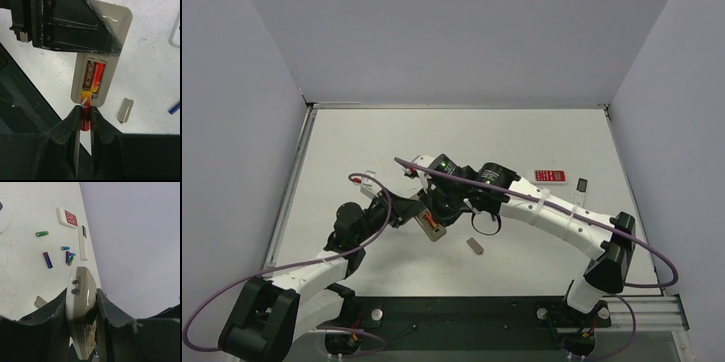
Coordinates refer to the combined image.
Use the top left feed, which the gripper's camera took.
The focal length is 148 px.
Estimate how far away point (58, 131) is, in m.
0.080
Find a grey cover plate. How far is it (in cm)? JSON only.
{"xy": [125, 110], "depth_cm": 34.8}
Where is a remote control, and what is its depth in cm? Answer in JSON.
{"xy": [117, 26], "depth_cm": 14.3}
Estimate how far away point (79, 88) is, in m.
0.191
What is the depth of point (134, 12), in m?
0.297
